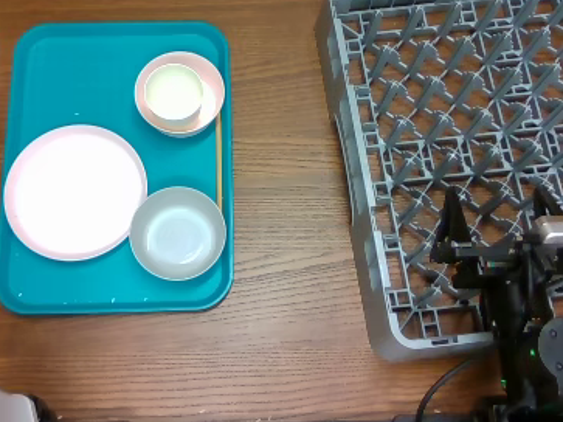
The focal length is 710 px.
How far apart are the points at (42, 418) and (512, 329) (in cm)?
46.4
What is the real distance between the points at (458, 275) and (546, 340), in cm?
14.2
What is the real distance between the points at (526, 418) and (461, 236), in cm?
17.3
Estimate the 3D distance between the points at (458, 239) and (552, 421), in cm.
18.0
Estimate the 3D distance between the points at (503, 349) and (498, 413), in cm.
5.8
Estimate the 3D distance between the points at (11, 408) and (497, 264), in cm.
47.5
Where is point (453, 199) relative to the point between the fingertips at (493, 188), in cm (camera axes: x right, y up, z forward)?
-4.9, -1.0, -1.9
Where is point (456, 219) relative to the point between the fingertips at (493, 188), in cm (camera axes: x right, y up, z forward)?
-5.2, -2.9, -3.9
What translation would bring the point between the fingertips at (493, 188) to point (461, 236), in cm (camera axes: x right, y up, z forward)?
-5.3, -4.5, -5.4
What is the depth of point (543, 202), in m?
0.749
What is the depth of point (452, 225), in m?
0.707
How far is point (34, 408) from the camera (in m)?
0.687
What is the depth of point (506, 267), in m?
0.683
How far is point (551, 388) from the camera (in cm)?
59.4
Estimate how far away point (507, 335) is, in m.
0.672
